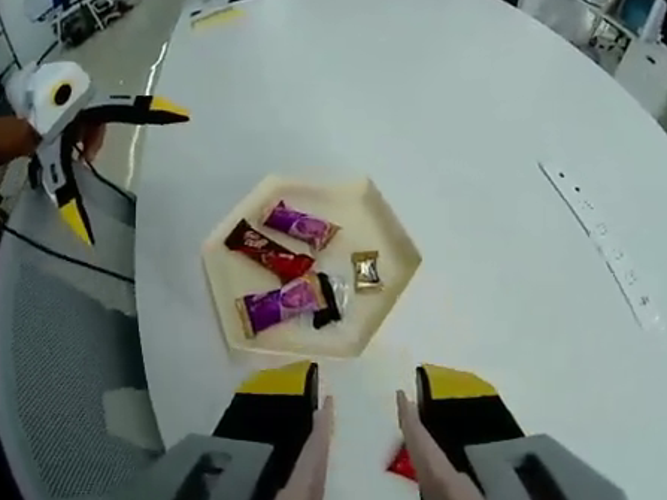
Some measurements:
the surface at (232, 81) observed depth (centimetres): 51
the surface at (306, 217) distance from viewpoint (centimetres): 33
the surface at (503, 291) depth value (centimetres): 30
